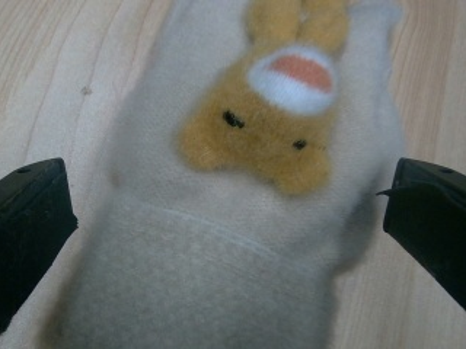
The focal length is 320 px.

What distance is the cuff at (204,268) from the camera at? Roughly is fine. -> 77 millimeters
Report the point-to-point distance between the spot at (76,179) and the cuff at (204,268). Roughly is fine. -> 70 millimeters
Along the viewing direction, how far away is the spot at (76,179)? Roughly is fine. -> 117 millimeters
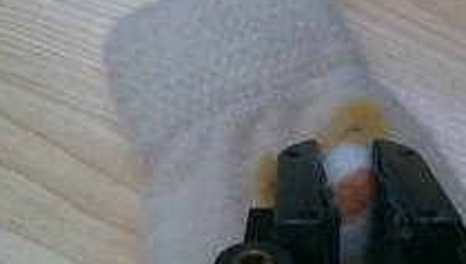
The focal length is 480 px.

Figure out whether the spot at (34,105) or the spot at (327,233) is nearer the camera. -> The spot at (327,233)
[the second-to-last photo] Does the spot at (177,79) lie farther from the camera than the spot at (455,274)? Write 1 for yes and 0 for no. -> 1
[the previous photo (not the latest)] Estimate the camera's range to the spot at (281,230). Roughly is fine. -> 83 millimeters
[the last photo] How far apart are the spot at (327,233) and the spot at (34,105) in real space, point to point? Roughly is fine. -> 124 millimeters
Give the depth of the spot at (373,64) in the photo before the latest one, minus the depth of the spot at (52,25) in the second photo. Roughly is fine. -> -72 millimeters
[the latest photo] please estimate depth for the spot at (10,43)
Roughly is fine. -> 178 millimeters
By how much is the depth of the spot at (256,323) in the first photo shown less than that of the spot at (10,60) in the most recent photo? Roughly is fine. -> 98 millimeters
